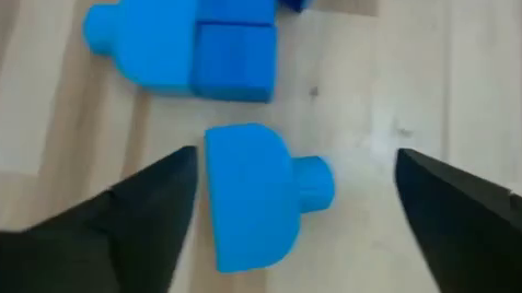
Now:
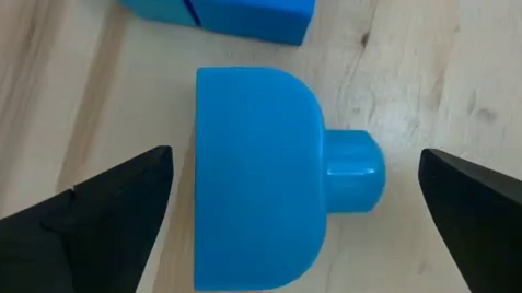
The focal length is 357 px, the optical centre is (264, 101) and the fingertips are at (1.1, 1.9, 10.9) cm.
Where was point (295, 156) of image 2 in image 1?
[273, 177]
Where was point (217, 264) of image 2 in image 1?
[232, 253]
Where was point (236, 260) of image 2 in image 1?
[246, 247]
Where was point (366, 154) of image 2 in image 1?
[320, 171]
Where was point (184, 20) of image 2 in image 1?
[188, 94]
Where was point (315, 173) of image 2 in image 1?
[288, 188]
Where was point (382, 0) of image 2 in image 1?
[323, 63]
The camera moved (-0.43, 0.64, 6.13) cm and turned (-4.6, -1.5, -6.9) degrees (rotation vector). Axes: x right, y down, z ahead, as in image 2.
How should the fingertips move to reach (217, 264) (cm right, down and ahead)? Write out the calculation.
Match in image 1: (232, 253)
Lens distortion: small
Without the rotation = (232, 253) rotated by (4.6, 1.5, 6.9) degrees = (226, 216)
Shift in y = 216 - 264 = -48 px
Pixels from centre = 216 - 101 = 115 px
Depth = (focal length · move down - pixels from centre · move ahead) / shift = (357 · 0.64 - 115 · 6.13) / (-48) = (228.48 - 704.95) / (-48) = -476.47 / (-48) = 9.9 cm
Right of the camera = (x - centre x) · depth / focal length = (217 - 264) · 9.9 / 357 = -1.3 cm
Down from the camera = (y - centre y) · depth / focal length = (264 - 101) · 9.9 / 357 = 4.5 cm
Offset = (right, down, depth) - fingertips = (-1.3, 4.5, 9.9) - (1.1, 1.9, 10.9) = (-2.4, 2.6, -1.0) cm
Between the fingers? no
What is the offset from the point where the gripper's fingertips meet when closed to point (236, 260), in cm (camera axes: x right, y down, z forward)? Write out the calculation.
Match in image 1: (246, 247)
Lens distortion: small
Without the rotation = (246, 247) rotated by (4.6, 1.5, 6.9) degrees = (241, 212)
Shift in y = 212 - 260 = -48 px
Pixels from centre = 212 - 101 = 111 px
Depth = (focal length · move down - pixels from centre · move ahead) / shift = (357 · 0.64 - 111 · 6.13) / (-48) = (228.48 - 680.43) / (-48) = -451.95 / (-48) = 9.4 cm
Right of the camera = (x - centre x) · depth / focal length = (236 - 264) · 9.4 / 357 = -0.7 cm
Down from the camera = (y - centre y) · depth / focal length = (260 - 101) · 9.4 / 357 = 4.2 cm
Offset = (right, down, depth) - fingertips = (-0.7, 4.2, 9.4) - (1.1, 1.9, 10.9) = (-1.8, 2.3, -1.5) cm
Between the fingers? maybe
